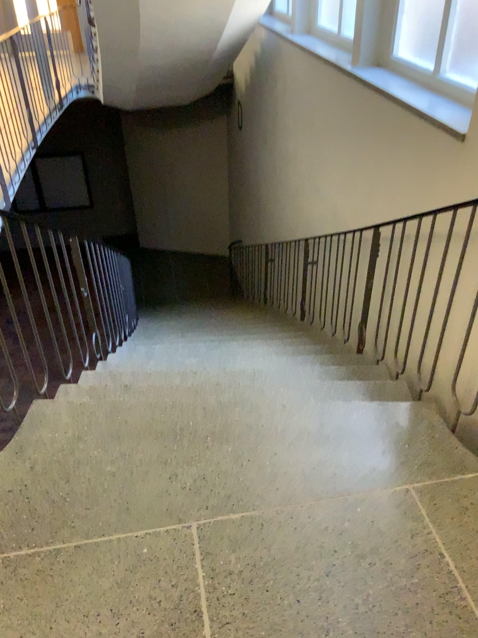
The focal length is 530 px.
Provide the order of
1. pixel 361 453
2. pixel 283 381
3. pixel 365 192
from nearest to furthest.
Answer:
pixel 361 453
pixel 283 381
pixel 365 192

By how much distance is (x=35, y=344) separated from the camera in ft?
7.13

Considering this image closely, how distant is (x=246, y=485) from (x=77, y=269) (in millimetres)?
1561

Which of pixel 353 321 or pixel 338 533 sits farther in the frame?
pixel 353 321

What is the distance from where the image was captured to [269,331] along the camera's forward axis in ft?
13.1

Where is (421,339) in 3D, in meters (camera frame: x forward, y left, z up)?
(2.45, -0.84, -0.12)

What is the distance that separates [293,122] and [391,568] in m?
3.97

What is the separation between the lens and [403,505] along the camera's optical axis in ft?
5.54

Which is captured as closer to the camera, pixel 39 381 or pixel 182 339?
pixel 39 381

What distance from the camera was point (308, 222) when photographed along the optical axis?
4.65m

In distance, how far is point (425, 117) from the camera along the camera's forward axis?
262 centimetres

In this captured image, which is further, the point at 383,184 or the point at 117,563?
the point at 383,184

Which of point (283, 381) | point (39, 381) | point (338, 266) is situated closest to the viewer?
point (39, 381)

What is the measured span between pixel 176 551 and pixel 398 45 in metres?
3.32

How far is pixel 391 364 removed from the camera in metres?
2.78

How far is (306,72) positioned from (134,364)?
2.85m

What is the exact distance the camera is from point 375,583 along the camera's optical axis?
58.7 inches

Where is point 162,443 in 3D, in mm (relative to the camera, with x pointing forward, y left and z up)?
(1937, 278, -479)

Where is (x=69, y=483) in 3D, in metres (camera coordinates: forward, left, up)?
(1.78, 0.56, -0.57)

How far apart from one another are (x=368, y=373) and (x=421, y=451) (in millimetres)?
868

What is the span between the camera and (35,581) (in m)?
1.52

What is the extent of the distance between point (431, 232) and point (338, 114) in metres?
1.82

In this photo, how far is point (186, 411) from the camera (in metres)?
2.16
